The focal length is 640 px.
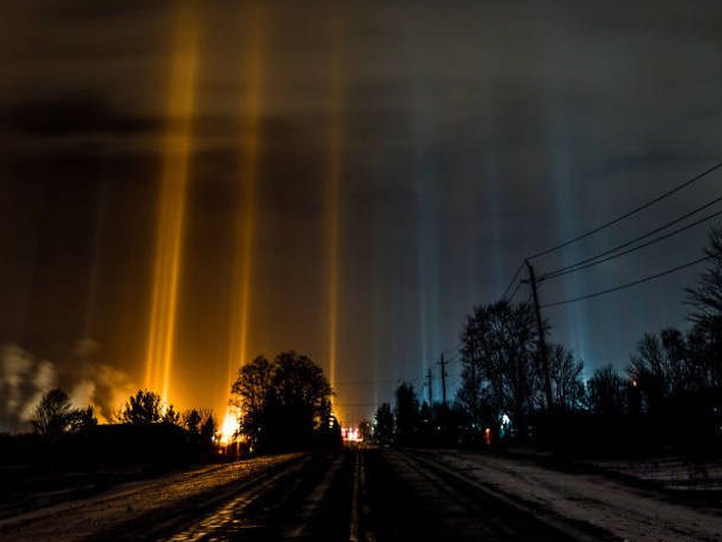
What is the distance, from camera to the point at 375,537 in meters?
10.9

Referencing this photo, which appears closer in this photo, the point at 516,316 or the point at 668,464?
the point at 668,464

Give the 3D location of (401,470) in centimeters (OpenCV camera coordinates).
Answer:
(196, 959, 3043)

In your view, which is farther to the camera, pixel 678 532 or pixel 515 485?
pixel 515 485

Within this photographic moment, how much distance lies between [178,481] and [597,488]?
57.8 feet

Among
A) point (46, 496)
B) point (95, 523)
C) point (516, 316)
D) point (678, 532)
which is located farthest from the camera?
point (516, 316)

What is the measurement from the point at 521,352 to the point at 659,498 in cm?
4503

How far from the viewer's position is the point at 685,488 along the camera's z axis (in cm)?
1800

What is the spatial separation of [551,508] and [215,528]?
7.45 metres

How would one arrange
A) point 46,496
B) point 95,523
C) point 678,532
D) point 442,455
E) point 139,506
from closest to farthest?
point 678,532, point 95,523, point 139,506, point 46,496, point 442,455

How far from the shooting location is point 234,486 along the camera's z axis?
23.2 meters

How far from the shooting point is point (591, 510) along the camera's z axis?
45.7 feet

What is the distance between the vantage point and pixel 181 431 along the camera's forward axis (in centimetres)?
5679

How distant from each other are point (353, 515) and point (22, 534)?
6.95 m

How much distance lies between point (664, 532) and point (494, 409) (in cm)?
5876

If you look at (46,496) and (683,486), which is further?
(46,496)

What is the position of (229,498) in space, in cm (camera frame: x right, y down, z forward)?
(-389, 676, 1871)

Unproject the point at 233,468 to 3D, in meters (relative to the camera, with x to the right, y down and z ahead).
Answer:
(-7.43, 11.57, 36.79)

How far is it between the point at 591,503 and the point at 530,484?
5.60m

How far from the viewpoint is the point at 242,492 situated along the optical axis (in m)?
20.6

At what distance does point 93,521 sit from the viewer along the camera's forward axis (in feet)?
48.0

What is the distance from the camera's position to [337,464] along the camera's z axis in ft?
126

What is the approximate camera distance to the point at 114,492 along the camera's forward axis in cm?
2431
